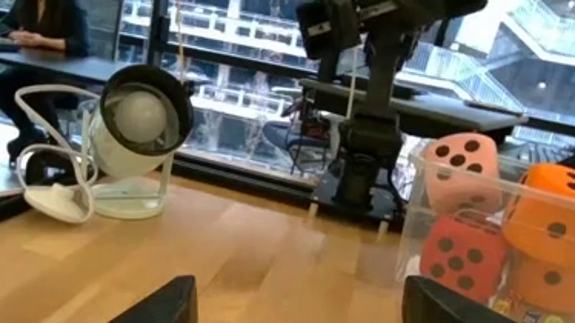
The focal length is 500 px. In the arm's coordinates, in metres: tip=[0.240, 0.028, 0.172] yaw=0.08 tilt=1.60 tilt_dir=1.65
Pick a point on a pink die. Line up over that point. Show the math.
Pink die: pixel (458, 191)
Spot straight below the gripper: below the picture
Offset right in the picture ≈ 0.204 m
Offset up in the picture ≈ 0.368 m
Picture right, in the arm's axes = (cos(yaw), sin(yaw)) = (cos(0.08), sin(0.08)) = (0.997, 0.080)
Picture up, in the arm's axes = (-sin(yaw), cos(yaw)) = (-0.080, 0.997)
Move = offset right × picture right + offset up × picture up = 0.204 × (0.997, 0.080) + 0.368 × (-0.080, 0.997) = (0.174, 0.383) m
Target = tip + move = (0.240, 0.028) + (0.174, 0.383) = (0.414, 0.411) m
Length of the move = √(0.174² + 0.383²) = 0.421 m
Lined up before moving (within 0.02 m)? 0.421 ≥ 0.02, so no
